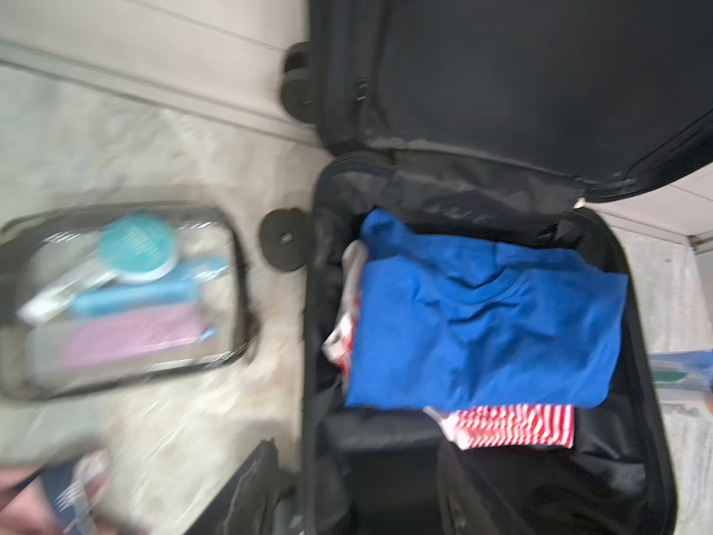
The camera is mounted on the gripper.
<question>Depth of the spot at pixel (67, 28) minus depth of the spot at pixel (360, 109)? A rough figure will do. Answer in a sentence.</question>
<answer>The depth of the spot at pixel (67, 28) minus the depth of the spot at pixel (360, 109) comes out to 5 cm.</answer>
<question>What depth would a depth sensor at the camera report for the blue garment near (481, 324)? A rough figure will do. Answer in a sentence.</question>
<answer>The distance from the camera to the blue garment near (481, 324) comes out to 31 cm.</answer>
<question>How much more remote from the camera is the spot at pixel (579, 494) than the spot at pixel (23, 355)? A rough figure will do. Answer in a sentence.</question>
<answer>The depth of the spot at pixel (579, 494) exceeds that of the spot at pixel (23, 355) by 8 cm.</answer>
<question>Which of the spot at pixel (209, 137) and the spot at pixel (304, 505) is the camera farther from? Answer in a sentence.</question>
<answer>For the spot at pixel (209, 137) versus the spot at pixel (304, 505), the deeper object is the spot at pixel (209, 137).</answer>
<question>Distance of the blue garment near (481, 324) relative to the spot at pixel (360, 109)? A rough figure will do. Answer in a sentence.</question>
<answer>The 3D distance between the spot at pixel (360, 109) and the blue garment near (481, 324) comes to 23 cm.</answer>
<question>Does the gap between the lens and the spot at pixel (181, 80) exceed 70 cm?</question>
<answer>no</answer>
